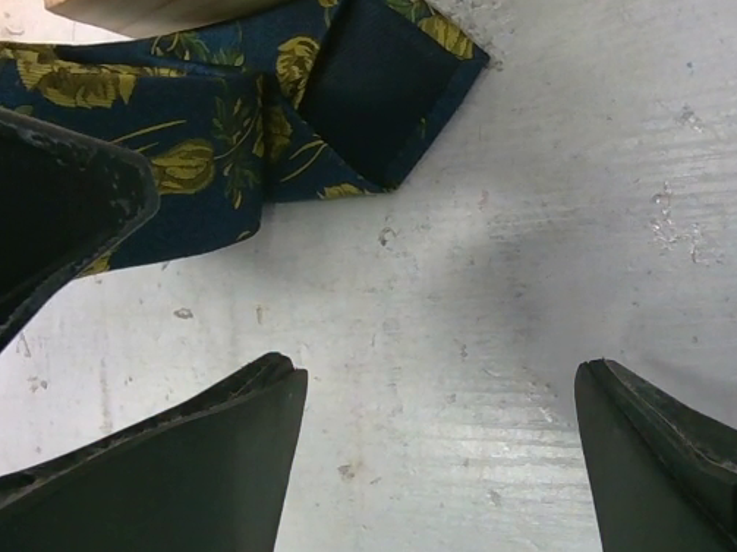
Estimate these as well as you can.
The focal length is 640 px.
Q1. Which is the more faraway one, the surface at (591, 538) or the surface at (711, 489)? Answer in a sentence.
A1. The surface at (591, 538) is deeper.

Q2. If you measured from the camera, how much farther would the surface at (158, 396) be than the surface at (498, 38)? A rough figure will do. Answer in a sentence.
A2. Depth difference is 10 centimetres.

Q3. i need the depth for the surface at (34, 138)
A rough figure will do. Tell me briefly.
A3. About 10 centimetres from the camera.

Q4. Determine the distance from the surface at (617, 198) to the surface at (498, 38). A rough figure will do. Tell me briefly.
A4. Roughly 6 centimetres in a straight line.

Q5. How far is the surface at (289, 377) from me, looking through this camera? A rough figure will do. Answer in a sentence.
A5. It's 14 centimetres away.

